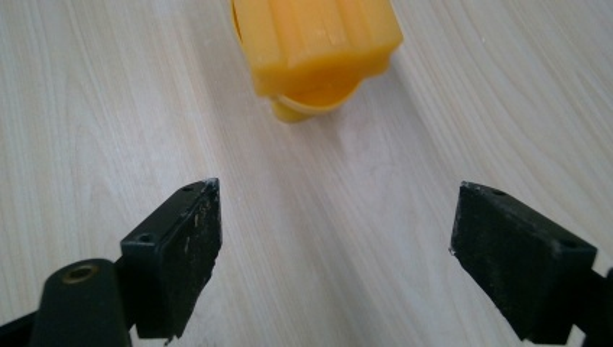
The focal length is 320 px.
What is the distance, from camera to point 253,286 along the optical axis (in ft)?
0.64

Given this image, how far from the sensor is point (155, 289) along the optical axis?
0.07m

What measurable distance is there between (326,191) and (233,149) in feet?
0.23

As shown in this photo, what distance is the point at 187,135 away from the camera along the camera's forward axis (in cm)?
21.5

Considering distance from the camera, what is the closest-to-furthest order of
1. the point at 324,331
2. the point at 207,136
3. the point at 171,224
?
1. the point at 171,224
2. the point at 324,331
3. the point at 207,136

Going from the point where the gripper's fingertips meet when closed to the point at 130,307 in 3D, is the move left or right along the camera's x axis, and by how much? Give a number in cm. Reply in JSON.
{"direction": "left", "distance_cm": 4.6}

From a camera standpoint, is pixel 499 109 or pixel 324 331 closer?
pixel 324 331

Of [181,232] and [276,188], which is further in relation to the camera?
[276,188]

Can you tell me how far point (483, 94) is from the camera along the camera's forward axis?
235 mm

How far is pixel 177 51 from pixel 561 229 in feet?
0.80

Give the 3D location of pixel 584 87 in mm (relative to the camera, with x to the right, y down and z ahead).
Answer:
(214, -66, 240)

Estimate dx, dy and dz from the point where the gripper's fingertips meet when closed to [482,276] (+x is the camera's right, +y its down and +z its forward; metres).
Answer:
(0.038, 0.021, -0.029)

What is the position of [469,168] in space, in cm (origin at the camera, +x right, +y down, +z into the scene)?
(11.5, -0.3, 22.0)

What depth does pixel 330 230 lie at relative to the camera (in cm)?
20.5

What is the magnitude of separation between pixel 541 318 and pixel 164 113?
0.738ft

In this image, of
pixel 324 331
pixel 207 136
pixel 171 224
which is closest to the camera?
pixel 171 224

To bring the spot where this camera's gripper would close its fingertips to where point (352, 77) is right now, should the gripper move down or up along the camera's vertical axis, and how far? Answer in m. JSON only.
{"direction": "up", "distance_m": 0.054}

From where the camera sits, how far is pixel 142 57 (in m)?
0.23

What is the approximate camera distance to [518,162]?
0.732 feet

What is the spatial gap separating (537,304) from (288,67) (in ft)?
0.38

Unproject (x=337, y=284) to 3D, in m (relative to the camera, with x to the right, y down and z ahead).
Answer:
(0.020, 0.070, 0.197)

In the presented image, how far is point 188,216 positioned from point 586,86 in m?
0.30

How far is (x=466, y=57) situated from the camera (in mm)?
242

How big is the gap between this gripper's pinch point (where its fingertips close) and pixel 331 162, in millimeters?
105

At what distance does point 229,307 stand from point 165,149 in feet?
0.36

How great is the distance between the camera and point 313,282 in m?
0.20

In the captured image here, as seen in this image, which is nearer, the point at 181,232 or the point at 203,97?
the point at 181,232
